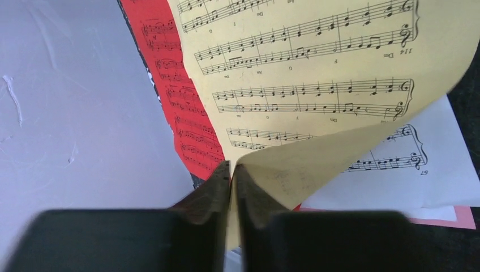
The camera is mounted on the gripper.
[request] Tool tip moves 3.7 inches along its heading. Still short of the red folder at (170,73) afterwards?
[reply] Yes
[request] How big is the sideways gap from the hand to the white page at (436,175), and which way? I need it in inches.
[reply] 4.9 to the right
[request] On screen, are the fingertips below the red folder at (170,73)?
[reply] Yes
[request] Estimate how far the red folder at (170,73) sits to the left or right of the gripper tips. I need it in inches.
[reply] 2.9 to the left
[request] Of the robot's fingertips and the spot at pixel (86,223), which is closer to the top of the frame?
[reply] The robot's fingertips
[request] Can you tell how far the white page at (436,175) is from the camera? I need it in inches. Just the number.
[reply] 5.8
